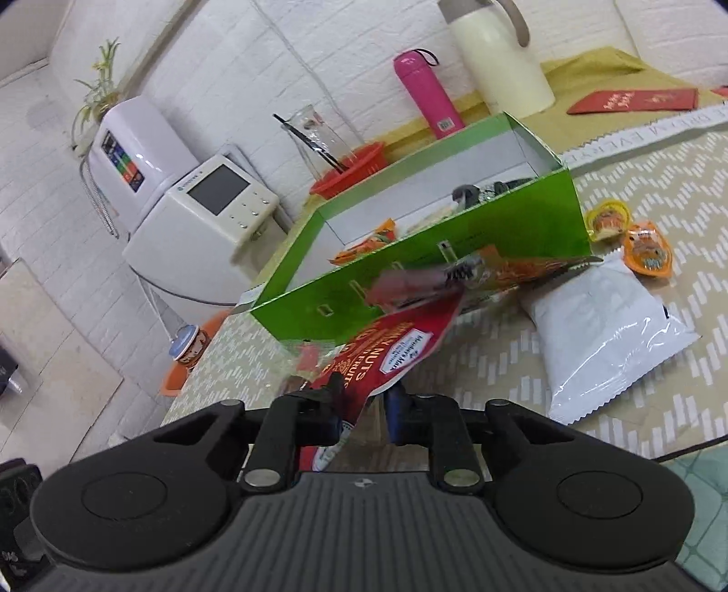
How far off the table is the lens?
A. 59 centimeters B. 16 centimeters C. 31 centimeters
B. 16 centimeters
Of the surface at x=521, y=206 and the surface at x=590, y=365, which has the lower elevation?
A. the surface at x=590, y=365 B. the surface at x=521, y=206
A. the surface at x=590, y=365
